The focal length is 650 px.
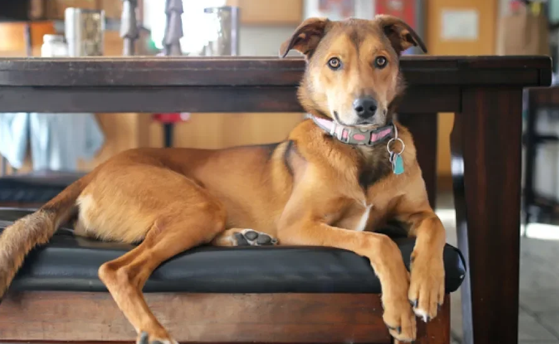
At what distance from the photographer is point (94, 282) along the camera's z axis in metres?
1.21

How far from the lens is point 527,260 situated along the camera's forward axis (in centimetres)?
348

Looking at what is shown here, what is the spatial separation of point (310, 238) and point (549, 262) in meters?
2.52

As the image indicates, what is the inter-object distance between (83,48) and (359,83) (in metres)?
0.83

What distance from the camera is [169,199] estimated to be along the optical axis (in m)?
1.41

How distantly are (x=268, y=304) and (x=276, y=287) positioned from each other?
0.04 metres

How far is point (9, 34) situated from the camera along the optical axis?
155 inches

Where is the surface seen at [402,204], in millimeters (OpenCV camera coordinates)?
(276, 73, 1471)

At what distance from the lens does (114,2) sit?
7163mm

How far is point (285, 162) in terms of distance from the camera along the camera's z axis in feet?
5.26

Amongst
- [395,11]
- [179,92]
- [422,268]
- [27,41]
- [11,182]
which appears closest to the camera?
[422,268]

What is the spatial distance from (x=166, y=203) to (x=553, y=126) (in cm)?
474

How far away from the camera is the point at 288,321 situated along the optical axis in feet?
4.07

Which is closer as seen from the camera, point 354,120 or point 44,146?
point 354,120

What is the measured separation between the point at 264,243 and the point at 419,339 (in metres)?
0.40

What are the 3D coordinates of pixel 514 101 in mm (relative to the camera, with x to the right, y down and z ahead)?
(511, -153, 1433)

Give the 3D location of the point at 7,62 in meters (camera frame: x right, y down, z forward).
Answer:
(-0.59, -0.24, 1.39)

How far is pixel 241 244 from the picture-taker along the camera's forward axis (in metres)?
1.41

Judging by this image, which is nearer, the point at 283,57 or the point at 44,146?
the point at 283,57

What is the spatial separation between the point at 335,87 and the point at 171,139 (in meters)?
3.64

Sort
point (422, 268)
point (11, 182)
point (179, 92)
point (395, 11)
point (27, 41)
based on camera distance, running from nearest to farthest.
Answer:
point (422, 268) → point (179, 92) → point (11, 182) → point (27, 41) → point (395, 11)

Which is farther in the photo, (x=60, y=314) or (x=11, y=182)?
(x=11, y=182)

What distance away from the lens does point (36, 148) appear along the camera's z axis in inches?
157
